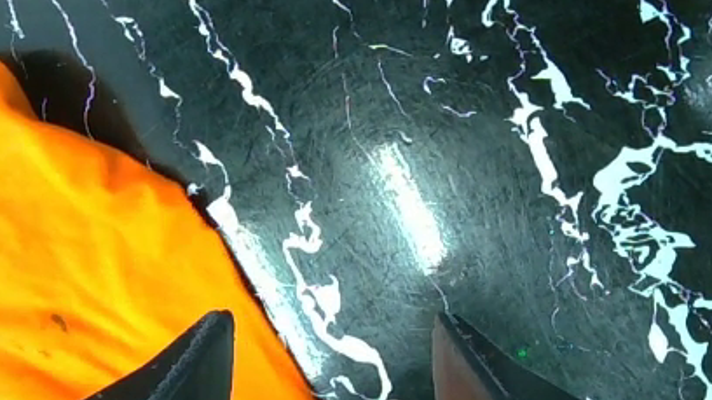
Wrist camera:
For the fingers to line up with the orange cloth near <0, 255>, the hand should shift 17.3 centimeters to the left.
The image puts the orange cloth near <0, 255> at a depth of 35.4 centimeters.
